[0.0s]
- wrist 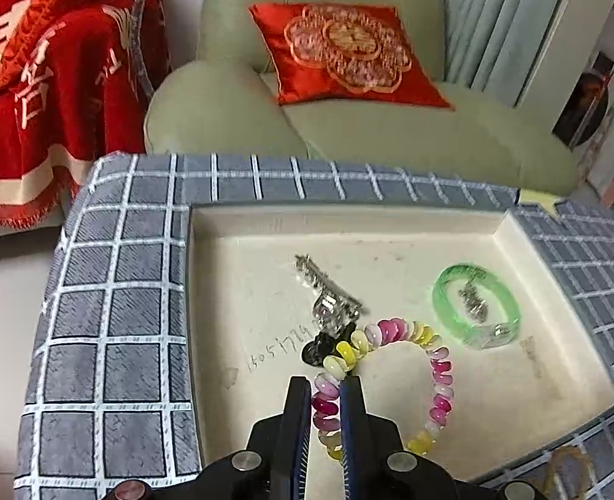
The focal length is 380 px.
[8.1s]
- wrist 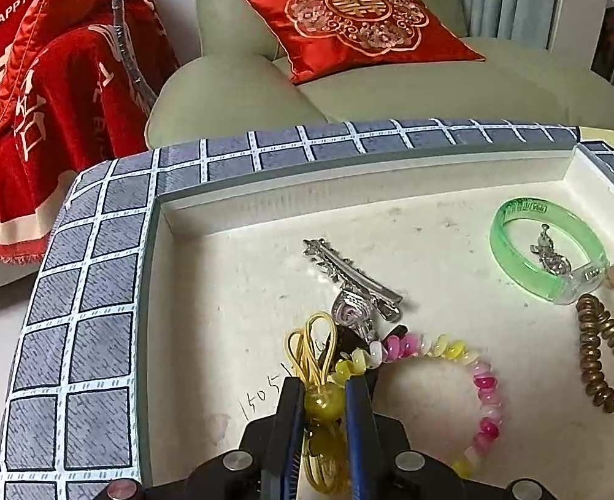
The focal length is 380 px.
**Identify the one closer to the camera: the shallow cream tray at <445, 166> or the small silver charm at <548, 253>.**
Closer: the small silver charm

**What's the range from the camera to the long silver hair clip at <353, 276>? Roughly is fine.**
Close to 18 cm.

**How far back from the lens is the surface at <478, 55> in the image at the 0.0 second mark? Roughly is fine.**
The surface at <478, 55> in the image at the 0.0 second mark sits about 106 cm away.

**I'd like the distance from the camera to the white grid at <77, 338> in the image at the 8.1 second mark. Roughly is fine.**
Roughly 17 cm.

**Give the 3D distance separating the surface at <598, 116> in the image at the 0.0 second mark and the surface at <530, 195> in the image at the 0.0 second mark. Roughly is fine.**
Roughly 177 cm.

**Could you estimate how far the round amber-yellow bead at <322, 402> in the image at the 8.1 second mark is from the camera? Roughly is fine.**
Estimated at 11 cm.

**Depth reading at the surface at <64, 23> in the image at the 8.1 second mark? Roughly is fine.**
Approximately 60 cm.

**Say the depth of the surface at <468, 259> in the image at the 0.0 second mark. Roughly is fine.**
It's about 32 cm away.

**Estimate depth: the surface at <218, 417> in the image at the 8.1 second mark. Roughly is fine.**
The depth is 14 cm.

